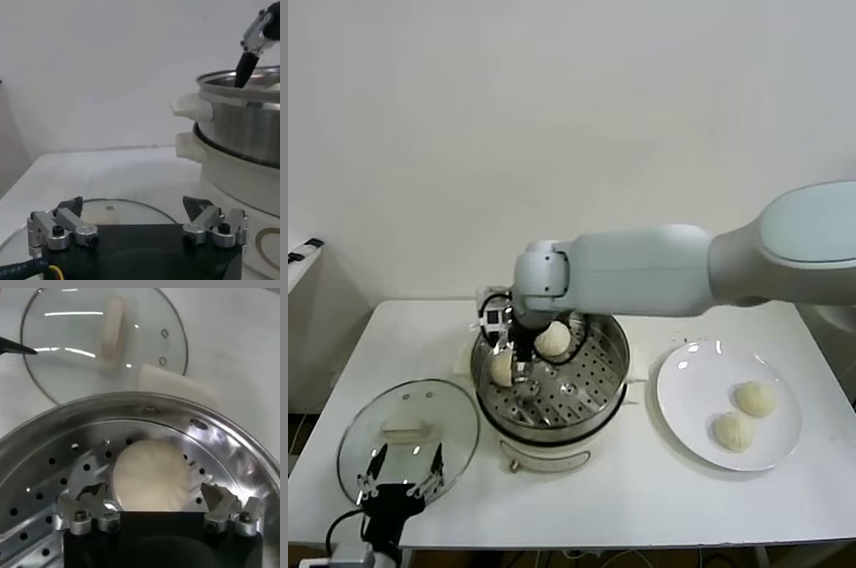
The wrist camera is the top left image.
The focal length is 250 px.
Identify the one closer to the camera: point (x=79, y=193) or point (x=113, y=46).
point (x=79, y=193)
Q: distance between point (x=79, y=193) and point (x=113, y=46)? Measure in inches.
14.9
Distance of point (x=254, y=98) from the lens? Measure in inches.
9.9
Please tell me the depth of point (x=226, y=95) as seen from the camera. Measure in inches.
10.9
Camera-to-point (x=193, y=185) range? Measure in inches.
20.7
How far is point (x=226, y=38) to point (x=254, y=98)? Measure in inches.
17.8
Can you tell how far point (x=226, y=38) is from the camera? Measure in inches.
25.2
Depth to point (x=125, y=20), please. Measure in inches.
24.5
